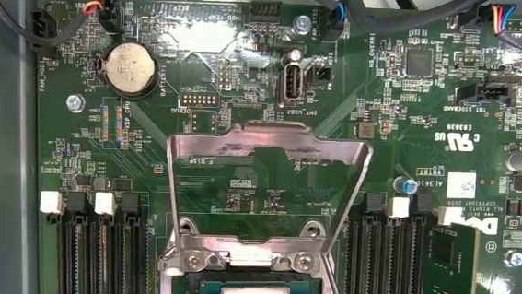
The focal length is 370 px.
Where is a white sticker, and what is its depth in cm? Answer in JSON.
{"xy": [460, 182], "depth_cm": 16.2}
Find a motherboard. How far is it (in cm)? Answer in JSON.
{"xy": [430, 244], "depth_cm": 15.4}
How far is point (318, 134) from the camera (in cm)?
15.8
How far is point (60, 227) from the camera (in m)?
0.15
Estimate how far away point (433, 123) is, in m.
0.16
